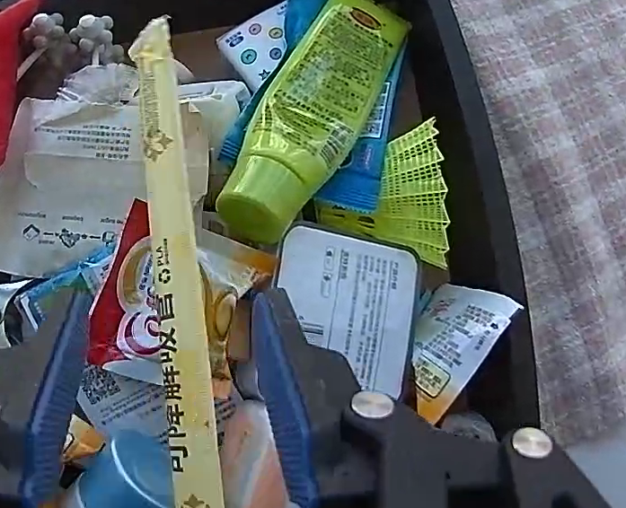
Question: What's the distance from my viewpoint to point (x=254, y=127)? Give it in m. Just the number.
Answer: 0.202

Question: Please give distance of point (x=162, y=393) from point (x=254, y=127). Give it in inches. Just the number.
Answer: 4.1

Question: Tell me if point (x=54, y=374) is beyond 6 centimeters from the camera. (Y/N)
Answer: Y

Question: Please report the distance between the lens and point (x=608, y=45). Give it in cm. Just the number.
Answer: 29.8

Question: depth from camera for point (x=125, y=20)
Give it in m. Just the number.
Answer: 0.257

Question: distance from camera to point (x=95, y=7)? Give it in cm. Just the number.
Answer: 24.5

